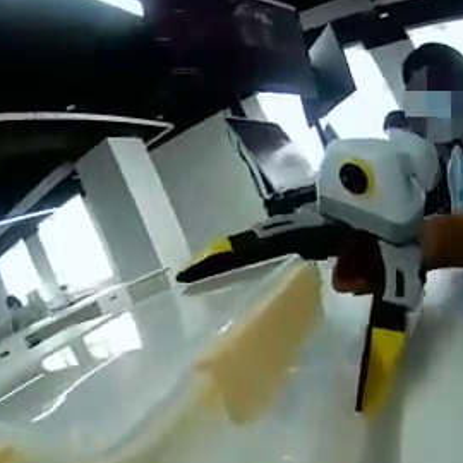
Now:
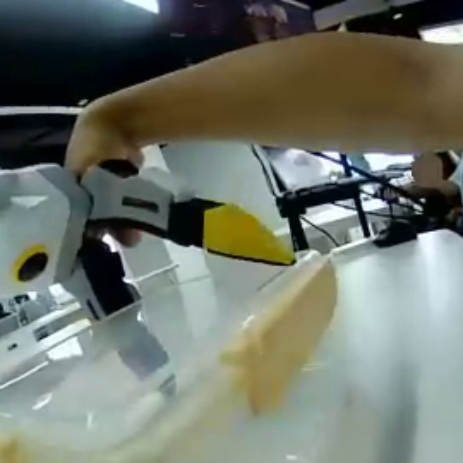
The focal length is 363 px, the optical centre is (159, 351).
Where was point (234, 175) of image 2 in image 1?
[222, 180]
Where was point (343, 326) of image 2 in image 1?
[326, 329]
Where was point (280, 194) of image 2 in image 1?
[268, 196]
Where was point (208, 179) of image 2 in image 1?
[197, 185]
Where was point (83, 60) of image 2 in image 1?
[71, 67]
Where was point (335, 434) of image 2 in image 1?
[322, 434]
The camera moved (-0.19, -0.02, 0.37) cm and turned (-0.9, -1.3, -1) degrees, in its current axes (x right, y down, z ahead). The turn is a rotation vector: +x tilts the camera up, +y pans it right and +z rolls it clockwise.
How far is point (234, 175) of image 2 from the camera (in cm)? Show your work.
In image 1: (222, 180)
Lens distortion: too large to triangulate
Estimated depth: about 433.0 cm
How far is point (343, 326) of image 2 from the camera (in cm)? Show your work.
In image 1: (326, 329)
Lens distortion: too large to triangulate
Estimated depth: about 28.2 cm
